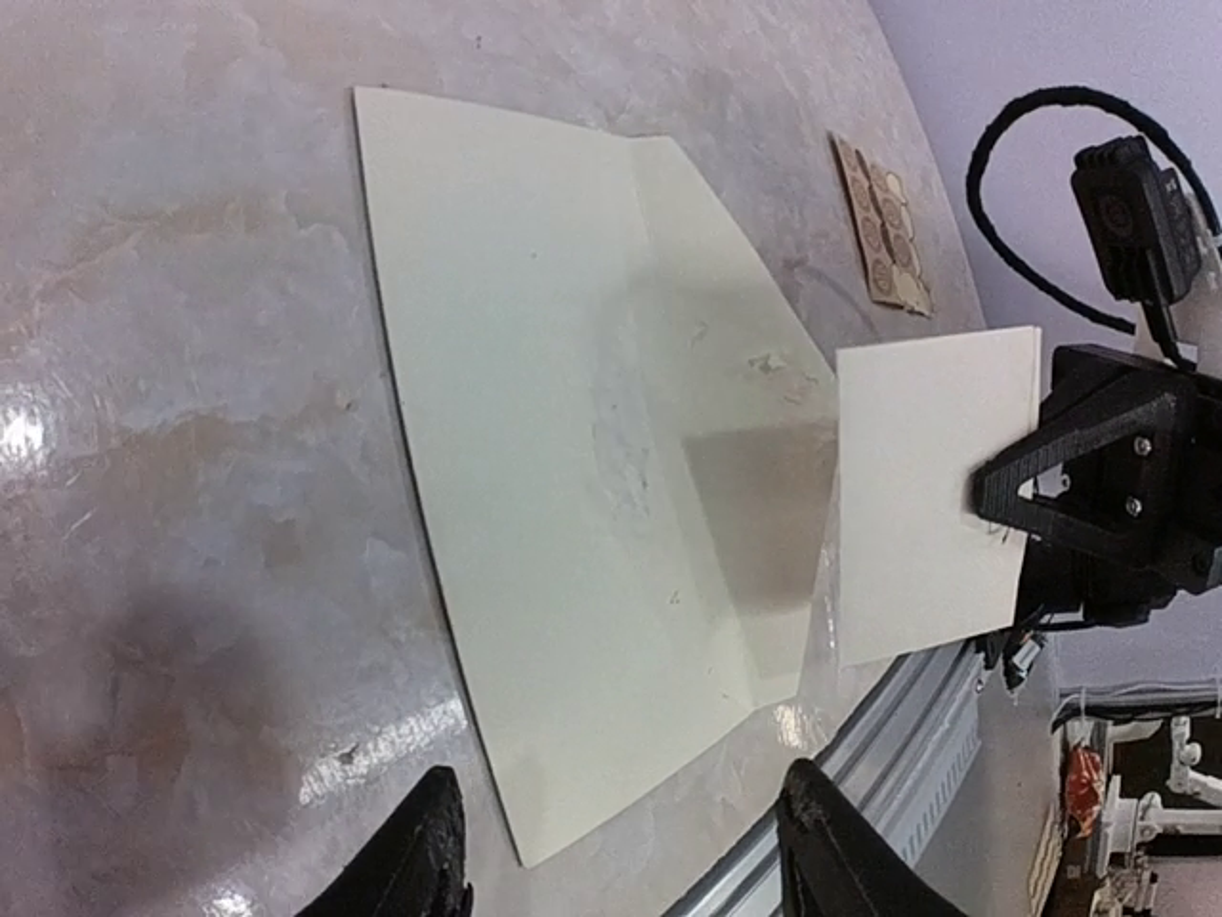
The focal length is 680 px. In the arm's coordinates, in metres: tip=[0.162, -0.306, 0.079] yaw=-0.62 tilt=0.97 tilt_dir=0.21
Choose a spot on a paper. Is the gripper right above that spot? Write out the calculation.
Paper: at (930, 405)
Going straight down, the gripper lands at: (401, 723)
Error right in the image ~ 0.115 m
Error up in the image ~ 0.081 m
Image right, in the arm's axes = (cos(yaw), sin(yaw)) = (cos(-0.62), sin(-0.62)) = (0.814, -0.581)
Image up, in the arm's axes = (-sin(yaw), cos(yaw)) = (0.581, 0.814)
Move = error right * image right + error up * image up = 0.115 * (0.814, -0.581) + 0.081 * (0.581, 0.814) = (0.141, -0.001) m
Target = tip + move = (0.162, -0.306) + (0.141, -0.001) = (0.303, -0.307) m
Length of the move = sqrt(0.141**2 + (-0.001)**2) = 0.141 m
Lined up (within 0.02 m)? 0.141 >= 0.02, so no
